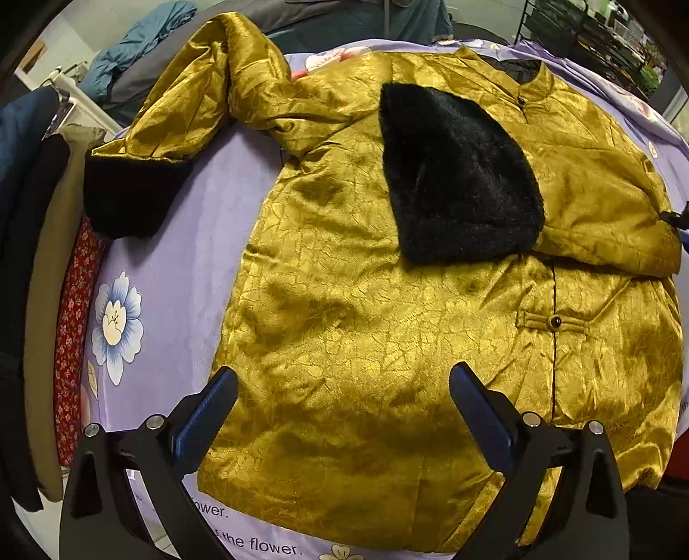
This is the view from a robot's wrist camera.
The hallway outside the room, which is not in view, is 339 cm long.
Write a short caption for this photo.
A robot gripper hovers over a gold jacket with one sleeve folded across its front.
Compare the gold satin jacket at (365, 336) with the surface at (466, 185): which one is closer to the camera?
surface at (466, 185)
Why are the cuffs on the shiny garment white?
The cuffs are actually black, not white.
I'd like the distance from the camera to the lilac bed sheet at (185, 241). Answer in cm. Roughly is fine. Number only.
24
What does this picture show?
A shiny gold garment with dark fuzzy cuffs is spread out on a purple flowered cloth, with two gripper jaws in front and folded fabrics to the left.
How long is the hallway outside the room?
339 cm
